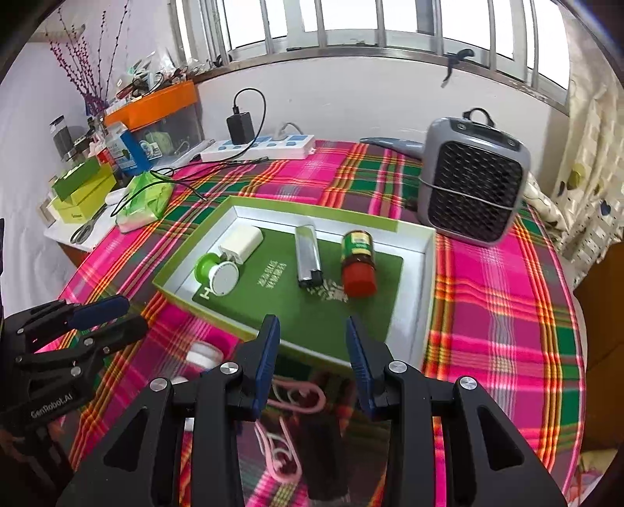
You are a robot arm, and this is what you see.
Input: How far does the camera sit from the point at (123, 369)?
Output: 17.1 centimeters.
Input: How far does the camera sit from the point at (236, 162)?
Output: 44.5 centimeters.
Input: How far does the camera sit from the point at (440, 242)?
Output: 23.9 centimeters.
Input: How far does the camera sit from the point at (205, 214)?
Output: 31.8 centimeters.
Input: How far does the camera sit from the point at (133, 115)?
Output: 40.6 centimeters.
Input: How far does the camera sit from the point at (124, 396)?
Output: 15.1 centimeters.
